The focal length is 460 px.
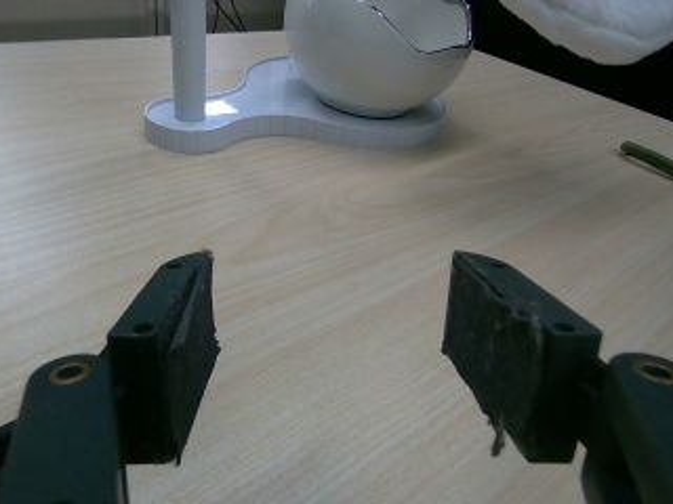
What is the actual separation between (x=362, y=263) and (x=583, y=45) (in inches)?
6.32

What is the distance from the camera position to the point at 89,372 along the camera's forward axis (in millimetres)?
63

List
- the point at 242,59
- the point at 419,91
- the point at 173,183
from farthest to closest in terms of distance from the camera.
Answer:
the point at 242,59 > the point at 419,91 > the point at 173,183

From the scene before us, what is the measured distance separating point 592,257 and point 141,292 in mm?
259

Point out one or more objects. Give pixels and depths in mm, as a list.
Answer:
- bowl (375, 51): 280 mm

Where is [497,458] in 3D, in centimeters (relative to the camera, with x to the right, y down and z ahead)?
(5.1, 6.7, 15.2)

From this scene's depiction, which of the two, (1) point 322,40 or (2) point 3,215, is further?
(1) point 322,40

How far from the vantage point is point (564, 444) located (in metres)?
0.075

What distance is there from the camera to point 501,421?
8.2cm

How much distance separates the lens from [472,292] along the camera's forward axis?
0.093m

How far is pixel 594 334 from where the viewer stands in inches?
2.81

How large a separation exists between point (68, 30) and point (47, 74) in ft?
4.099

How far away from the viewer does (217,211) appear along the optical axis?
230mm

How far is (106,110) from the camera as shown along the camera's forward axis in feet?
0.989

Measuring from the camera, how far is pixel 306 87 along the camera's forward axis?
361mm

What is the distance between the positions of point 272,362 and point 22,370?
82 millimetres

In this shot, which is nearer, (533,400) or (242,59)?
(533,400)

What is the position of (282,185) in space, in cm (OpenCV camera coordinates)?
(-3.2, -3.9, 26.3)
